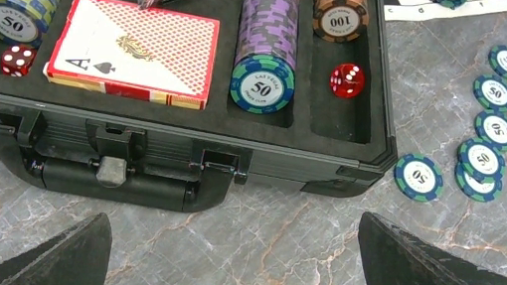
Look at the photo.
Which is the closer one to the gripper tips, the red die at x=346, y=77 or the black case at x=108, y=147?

black case

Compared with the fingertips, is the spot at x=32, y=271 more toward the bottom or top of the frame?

bottom

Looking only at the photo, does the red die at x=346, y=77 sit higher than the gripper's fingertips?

yes

